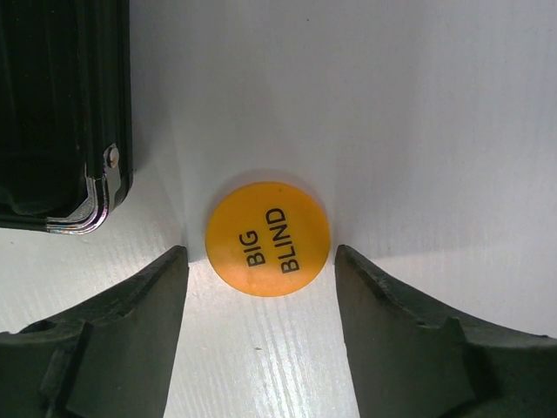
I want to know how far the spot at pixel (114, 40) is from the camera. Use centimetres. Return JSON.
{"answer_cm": 10.1}
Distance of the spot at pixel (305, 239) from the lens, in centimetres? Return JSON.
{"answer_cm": 14.4}
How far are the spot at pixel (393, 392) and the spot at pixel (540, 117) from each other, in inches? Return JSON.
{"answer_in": 4.3}
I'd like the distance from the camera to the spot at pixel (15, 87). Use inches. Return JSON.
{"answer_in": 4.5}
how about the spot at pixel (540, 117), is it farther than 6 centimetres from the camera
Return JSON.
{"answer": true}
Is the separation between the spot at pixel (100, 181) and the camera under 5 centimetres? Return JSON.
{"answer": false}
